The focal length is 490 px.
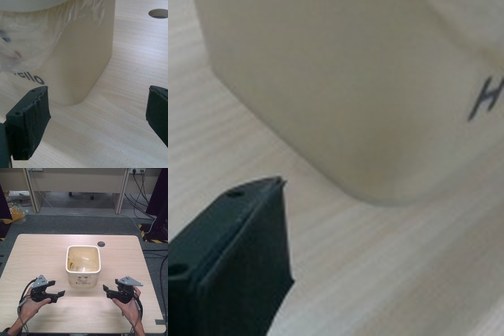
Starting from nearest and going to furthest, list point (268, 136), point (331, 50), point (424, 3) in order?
point (424, 3) < point (331, 50) < point (268, 136)

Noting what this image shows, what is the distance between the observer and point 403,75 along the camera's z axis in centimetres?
15.2

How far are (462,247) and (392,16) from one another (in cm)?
9.9

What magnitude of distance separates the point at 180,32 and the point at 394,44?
0.170 m

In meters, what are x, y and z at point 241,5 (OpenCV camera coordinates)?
(-0.034, -0.061, 0.193)

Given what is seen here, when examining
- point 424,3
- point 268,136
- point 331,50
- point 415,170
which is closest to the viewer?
point 424,3

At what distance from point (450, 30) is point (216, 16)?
0.118 meters

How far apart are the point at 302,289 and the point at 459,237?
66mm

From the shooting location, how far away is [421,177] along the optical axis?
0.193 m

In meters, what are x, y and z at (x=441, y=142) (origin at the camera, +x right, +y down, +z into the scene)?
(0.041, -0.009, 0.183)

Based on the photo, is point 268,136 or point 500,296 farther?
point 268,136

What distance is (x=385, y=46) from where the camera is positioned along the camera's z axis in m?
0.145

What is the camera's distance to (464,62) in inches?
5.94

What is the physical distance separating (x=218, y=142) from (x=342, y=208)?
0.064 metres

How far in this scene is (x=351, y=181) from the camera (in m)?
0.201

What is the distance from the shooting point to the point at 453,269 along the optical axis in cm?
18.5

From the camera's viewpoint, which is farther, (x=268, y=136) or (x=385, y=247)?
(x=268, y=136)

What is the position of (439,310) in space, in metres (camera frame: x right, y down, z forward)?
(0.038, 0.052, 0.174)

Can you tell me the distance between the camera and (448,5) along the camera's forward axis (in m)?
0.128

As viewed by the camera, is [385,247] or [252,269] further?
[385,247]

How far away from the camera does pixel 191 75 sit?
255mm

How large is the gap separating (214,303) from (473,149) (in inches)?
6.40

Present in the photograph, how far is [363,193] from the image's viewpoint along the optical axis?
0.662 feet
